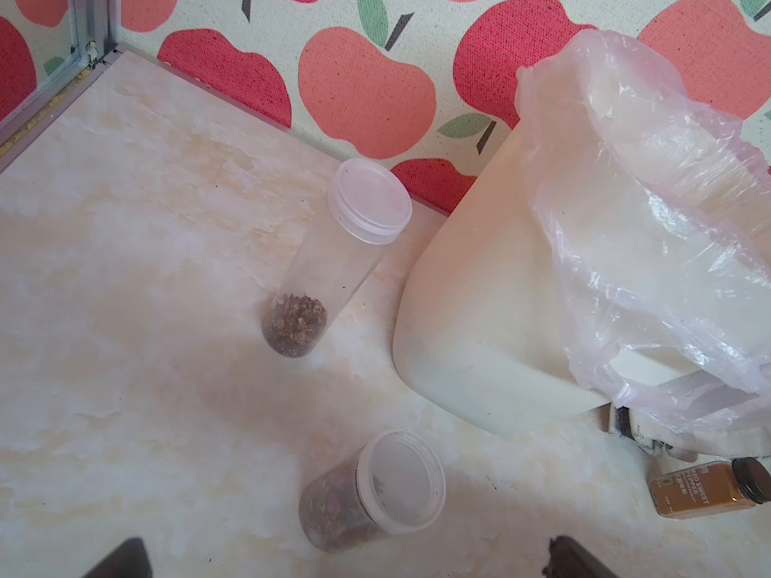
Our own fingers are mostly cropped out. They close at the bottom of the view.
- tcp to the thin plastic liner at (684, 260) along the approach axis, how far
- roughly 0.14 m
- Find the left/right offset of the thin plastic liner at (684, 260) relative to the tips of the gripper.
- right: 0.17 m
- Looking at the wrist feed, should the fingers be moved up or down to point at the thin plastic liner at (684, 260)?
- up
